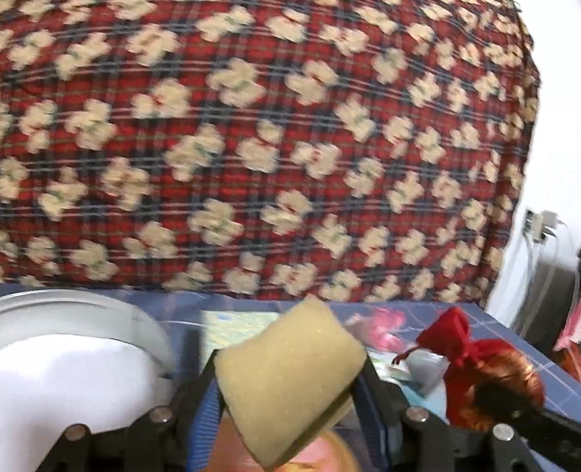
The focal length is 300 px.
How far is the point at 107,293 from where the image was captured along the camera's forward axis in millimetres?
400

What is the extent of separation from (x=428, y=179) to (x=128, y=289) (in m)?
0.580

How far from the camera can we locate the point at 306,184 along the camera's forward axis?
18.33 inches

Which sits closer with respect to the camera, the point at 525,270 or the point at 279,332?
the point at 279,332

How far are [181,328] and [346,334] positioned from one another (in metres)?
0.306

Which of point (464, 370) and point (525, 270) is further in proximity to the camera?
point (525, 270)

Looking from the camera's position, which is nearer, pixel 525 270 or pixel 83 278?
pixel 83 278

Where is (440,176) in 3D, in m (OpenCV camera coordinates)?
(0.303, -0.130, 0.553)

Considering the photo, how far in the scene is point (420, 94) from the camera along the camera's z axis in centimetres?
49.1

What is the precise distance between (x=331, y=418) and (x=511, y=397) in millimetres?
133

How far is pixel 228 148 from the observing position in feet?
1.329

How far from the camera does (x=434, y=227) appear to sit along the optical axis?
57.8 centimetres

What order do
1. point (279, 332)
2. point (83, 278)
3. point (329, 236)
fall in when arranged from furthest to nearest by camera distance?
point (329, 236) > point (83, 278) > point (279, 332)

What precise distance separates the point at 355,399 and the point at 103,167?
41.0 centimetres

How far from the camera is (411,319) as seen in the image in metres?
0.520

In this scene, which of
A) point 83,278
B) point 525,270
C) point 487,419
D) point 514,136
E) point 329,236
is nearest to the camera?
point 487,419

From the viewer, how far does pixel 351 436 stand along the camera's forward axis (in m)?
0.228

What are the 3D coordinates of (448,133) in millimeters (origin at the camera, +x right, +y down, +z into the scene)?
(322, -224, 538)

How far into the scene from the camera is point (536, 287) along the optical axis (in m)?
0.754

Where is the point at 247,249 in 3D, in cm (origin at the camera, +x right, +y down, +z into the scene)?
(-6.7, 2.0, 46.7)

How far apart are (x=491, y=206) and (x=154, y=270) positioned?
748 millimetres

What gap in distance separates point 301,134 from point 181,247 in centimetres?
24.5

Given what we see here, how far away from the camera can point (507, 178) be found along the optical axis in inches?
23.41
